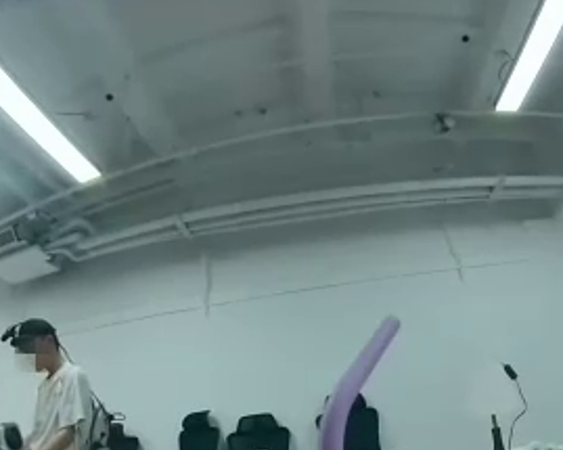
measured depth of the point at <436, 151> = 11.0 feet.
sensor-to-point at <344, 68> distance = 9.6 feet.
viewer distance to the point at <448, 373> = 7.4 feet.
camera depth of the point at <199, 162> = 10.6 feet.
